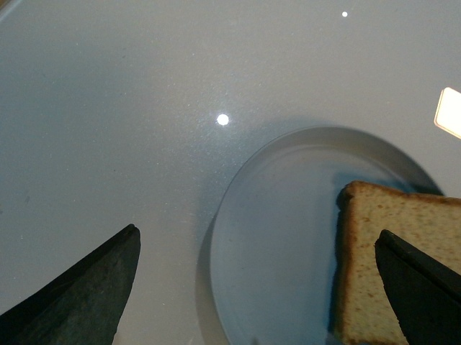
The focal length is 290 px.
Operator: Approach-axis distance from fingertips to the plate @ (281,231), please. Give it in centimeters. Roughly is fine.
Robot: 9 centimeters
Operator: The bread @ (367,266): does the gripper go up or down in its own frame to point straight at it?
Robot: down
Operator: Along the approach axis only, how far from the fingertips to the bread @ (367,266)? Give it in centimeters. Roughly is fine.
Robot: 6 centimeters
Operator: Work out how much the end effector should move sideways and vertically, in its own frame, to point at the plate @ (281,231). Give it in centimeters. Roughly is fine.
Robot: right: 3 centimeters / down: 7 centimeters
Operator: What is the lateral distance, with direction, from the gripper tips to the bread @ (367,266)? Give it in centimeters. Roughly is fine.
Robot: right: 9 centimeters
